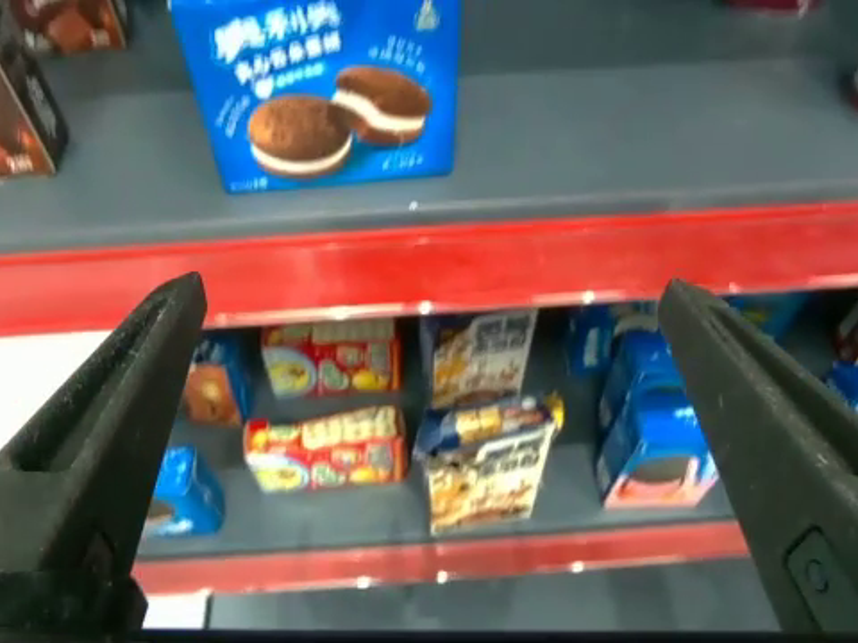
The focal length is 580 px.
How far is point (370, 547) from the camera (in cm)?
58.2
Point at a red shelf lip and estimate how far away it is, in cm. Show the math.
Pixel: (551, 261)
Edge pixels: (383, 231), (388, 314)
Size in the image = √((388 − 383)² + (314 − 231)²) = 83 px
Real size ≈ 4.0 cm
Depth = focal length × real size ÷ size in the image = 580 × 4.0 ÷ 83 = 28.0 cm
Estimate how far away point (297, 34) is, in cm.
22.3
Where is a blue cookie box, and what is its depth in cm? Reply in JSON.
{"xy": [229, 29], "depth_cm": 21.9}
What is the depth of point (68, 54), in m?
0.380
